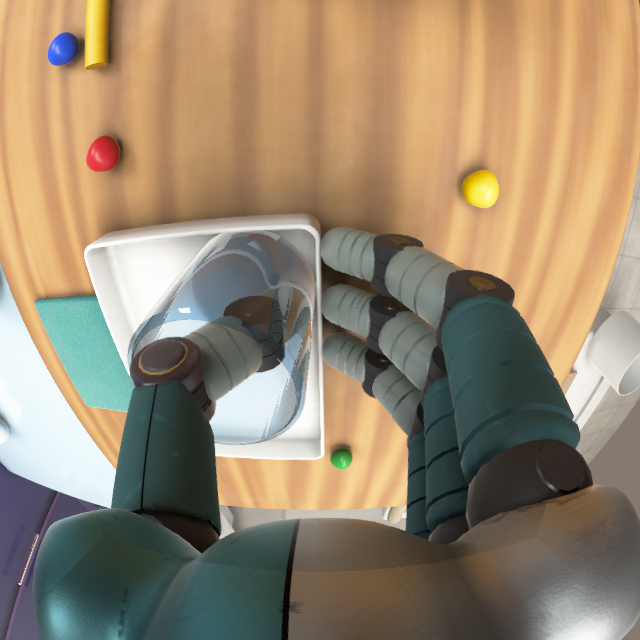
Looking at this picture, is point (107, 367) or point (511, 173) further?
point (107, 367)

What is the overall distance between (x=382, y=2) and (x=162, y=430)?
9.43 inches

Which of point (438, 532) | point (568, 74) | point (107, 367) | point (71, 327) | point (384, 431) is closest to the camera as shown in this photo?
point (438, 532)

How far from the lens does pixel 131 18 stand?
112 millimetres

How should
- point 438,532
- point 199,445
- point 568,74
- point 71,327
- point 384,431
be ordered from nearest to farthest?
point 438,532
point 199,445
point 568,74
point 71,327
point 384,431

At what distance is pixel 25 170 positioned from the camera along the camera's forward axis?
0.158 metres

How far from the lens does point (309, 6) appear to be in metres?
0.121

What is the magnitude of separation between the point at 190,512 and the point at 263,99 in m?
0.199

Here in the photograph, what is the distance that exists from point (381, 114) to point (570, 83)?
0.488 feet

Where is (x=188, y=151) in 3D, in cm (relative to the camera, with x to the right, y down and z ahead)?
(-8.2, -10.4, 16.8)

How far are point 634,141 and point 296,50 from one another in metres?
0.273

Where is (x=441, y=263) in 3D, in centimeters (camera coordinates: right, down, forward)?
(5.2, -2.4, 12.9)

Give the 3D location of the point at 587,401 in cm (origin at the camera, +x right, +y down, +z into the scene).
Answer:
(133.7, 40.7, 117.3)

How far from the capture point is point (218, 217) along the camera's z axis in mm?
193

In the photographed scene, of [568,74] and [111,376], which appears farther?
[111,376]

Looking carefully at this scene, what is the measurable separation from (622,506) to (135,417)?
136 millimetres

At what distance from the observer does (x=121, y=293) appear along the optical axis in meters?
0.216

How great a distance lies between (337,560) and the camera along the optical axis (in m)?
0.033

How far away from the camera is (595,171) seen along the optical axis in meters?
0.163

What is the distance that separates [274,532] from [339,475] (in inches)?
13.90

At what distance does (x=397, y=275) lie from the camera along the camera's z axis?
5.52 inches

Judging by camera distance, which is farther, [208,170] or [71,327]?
[71,327]

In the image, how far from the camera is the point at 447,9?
11.6 centimetres
